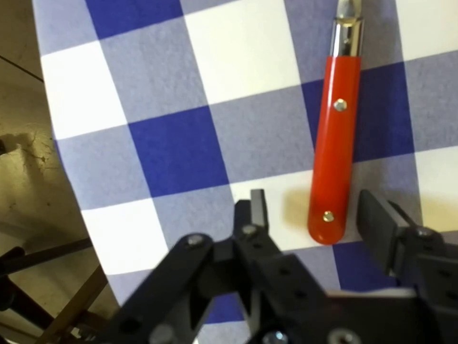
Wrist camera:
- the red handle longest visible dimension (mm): 88
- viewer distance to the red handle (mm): 156
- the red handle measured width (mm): 17
